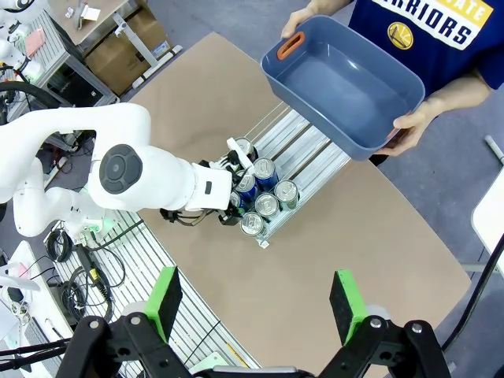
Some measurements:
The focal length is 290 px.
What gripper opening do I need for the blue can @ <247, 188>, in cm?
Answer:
Around 4.6 centimeters, I'd say.
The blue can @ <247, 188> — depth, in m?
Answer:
0.628 meters or so.
